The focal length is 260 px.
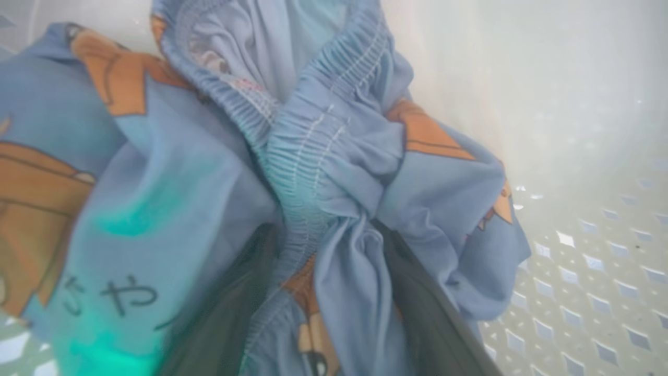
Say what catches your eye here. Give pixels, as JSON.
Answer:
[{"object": "clothes", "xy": [334, 172]}]

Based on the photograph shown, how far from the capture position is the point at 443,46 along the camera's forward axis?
17.3cm

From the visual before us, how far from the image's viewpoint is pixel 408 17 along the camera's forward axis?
16.8cm

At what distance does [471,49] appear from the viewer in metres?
0.17

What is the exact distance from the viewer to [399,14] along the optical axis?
0.17 metres
